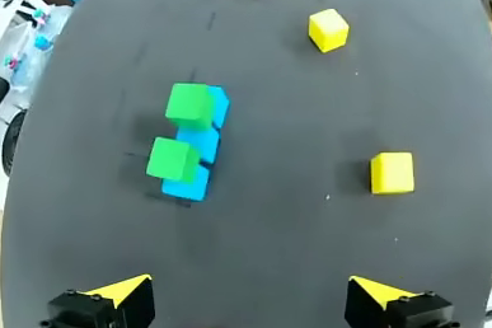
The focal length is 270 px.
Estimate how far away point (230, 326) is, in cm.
22.8
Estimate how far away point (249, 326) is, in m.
0.23
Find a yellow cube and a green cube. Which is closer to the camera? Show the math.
Yellow cube: at (328, 27), depth ≈ 21.9 cm
Green cube: at (173, 158), depth ≈ 19.4 cm
Depths: 19.4 < 21.9
Answer: green cube
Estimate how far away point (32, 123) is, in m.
0.30
